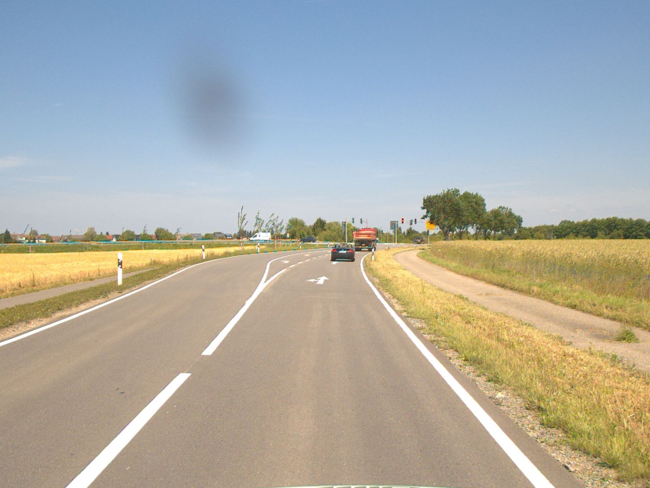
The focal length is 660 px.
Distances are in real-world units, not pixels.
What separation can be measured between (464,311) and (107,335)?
754 cm

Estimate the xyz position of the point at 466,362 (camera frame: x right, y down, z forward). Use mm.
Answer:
(1845, 1466, 8622)

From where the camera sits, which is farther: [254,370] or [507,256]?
[507,256]

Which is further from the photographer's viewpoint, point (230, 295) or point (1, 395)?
point (230, 295)

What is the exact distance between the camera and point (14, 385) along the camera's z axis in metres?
6.95

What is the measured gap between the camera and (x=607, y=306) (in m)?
16.2

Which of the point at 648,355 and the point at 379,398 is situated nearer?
the point at 379,398

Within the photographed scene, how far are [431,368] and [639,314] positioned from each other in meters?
8.50

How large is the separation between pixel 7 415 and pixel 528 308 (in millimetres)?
13648

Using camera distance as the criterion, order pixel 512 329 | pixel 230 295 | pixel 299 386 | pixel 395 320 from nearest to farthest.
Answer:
pixel 299 386, pixel 512 329, pixel 395 320, pixel 230 295

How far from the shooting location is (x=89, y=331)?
1079cm

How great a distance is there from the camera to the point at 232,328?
37.0 feet

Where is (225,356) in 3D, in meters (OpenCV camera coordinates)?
(-1.28, 1.38, 8.55)

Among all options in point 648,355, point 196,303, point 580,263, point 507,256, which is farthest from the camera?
point 507,256

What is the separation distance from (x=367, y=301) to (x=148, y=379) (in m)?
10.2

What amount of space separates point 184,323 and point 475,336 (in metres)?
5.12

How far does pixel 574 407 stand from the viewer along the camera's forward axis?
232 inches

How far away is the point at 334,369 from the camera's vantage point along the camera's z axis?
786 centimetres

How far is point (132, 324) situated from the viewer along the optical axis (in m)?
11.5

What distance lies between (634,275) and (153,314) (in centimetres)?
1355

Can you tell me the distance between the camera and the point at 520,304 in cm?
1788

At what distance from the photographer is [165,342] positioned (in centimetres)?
976

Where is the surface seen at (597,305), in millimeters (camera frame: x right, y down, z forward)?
(6727, 1457, 16319)
